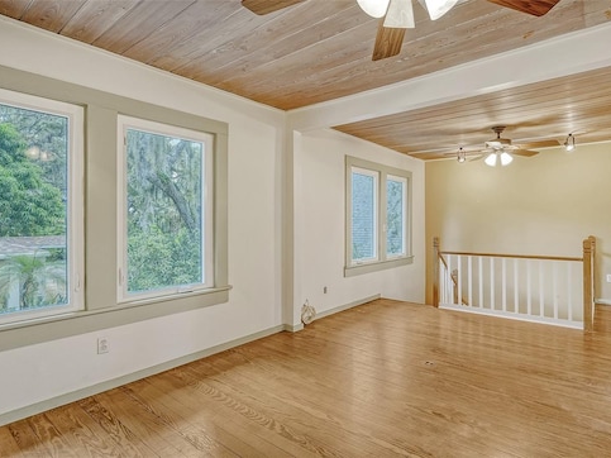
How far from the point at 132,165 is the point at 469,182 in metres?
5.74

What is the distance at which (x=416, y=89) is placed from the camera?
10.6 feet

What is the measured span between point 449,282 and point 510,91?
3.08 meters

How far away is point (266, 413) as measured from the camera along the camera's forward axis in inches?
102

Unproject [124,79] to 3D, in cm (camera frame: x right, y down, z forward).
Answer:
(-143, -120, 308)

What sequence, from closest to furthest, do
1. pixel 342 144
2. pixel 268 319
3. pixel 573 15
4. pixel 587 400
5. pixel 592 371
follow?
1. pixel 573 15
2. pixel 587 400
3. pixel 592 371
4. pixel 268 319
5. pixel 342 144

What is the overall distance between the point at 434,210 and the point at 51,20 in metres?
6.34

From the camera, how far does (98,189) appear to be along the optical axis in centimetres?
296

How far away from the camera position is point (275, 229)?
436cm

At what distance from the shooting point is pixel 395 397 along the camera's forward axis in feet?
8.89

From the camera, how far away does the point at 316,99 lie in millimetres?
3897

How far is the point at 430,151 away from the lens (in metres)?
6.21

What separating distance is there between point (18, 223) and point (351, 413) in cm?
263

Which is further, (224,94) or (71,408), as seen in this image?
(224,94)

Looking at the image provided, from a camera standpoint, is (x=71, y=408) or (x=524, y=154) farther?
(x=524, y=154)

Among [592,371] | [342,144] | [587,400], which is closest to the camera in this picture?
[587,400]

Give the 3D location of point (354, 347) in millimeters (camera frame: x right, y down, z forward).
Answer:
(526, 1235, 3815)

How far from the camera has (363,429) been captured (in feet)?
7.64

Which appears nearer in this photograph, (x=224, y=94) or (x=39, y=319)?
(x=39, y=319)

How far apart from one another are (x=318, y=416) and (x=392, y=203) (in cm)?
454

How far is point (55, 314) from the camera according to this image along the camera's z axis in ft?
9.21

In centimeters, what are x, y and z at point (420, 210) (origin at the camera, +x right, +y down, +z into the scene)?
(228, -36, 708)

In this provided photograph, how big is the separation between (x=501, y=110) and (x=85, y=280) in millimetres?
4206
